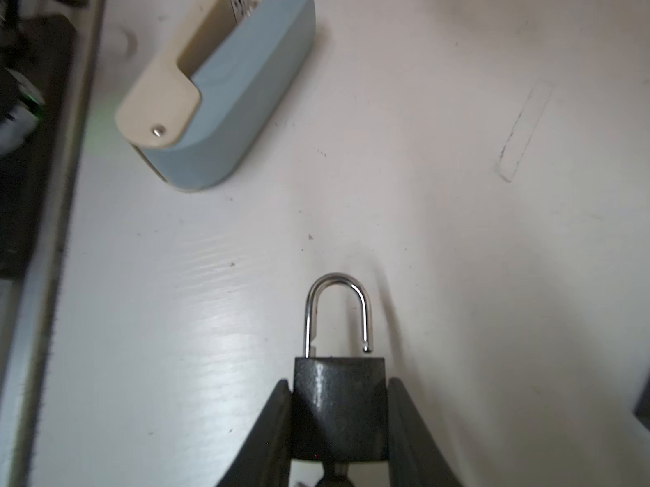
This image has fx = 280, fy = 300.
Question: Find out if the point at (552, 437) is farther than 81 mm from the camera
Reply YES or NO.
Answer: YES

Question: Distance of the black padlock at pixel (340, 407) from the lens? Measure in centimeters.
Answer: 8.8

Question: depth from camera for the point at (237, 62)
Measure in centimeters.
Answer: 15.8

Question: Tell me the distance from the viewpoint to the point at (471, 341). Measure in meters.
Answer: 0.131

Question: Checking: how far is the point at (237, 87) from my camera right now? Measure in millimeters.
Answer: 152

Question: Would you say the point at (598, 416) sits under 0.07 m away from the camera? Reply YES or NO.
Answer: NO

